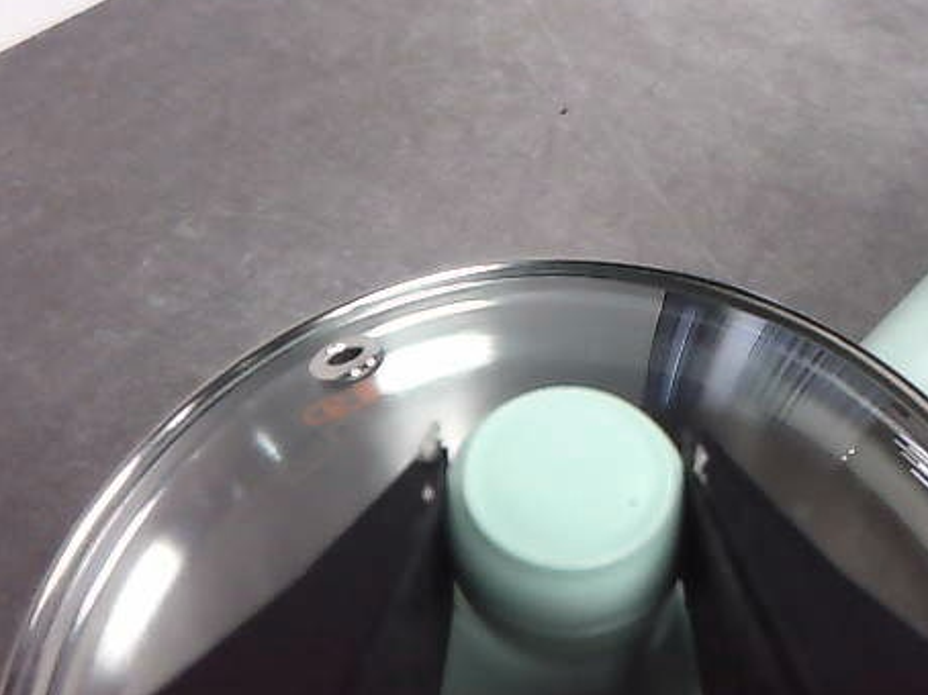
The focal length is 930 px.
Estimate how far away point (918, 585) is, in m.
0.159
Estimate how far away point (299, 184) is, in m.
0.443
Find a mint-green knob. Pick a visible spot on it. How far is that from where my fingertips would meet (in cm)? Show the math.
Where the fingertips would meet: pixel (574, 469), depth ≈ 12.3 cm
Mint-green knob: pixel (567, 481), depth ≈ 11.2 cm
Forward = object depth − fingertip depth = 11.2 − 12.3 = -1.1 cm
Right of the fingertips ≈ -0.1 cm
Down from the fingertips ≈ -0.1 cm
Total distance = √(forward² + right² + down²) = √((-1.1)² + (-0.1)² + (-0.1)²) = 1.1 cm
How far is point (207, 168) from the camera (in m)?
0.450
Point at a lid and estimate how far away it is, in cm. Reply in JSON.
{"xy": [246, 485], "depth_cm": 16.5}
